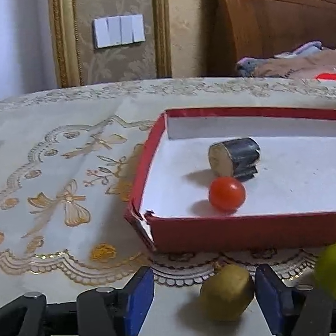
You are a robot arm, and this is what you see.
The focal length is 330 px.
| the yellow-green fruit at pixel (227, 291) breadth | 2.4 cm |
| the yellow-green fruit at pixel (227, 291) distance to camera | 14.7 cm |
